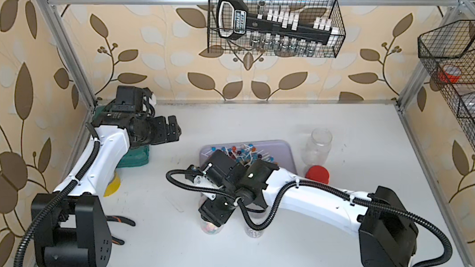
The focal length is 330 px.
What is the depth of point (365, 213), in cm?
49.3
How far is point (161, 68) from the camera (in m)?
1.143
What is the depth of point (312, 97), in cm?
124.4
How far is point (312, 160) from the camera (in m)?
1.068
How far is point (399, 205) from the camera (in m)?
0.514
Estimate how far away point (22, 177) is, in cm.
88.5
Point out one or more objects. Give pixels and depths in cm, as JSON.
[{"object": "black socket set rail", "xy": [233, 20], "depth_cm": 87.6}]
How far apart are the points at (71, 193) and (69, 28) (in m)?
0.742
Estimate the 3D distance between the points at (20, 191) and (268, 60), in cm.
84.5
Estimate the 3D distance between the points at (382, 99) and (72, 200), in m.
1.151
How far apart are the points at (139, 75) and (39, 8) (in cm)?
35.7
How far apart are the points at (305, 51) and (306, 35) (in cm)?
6.3
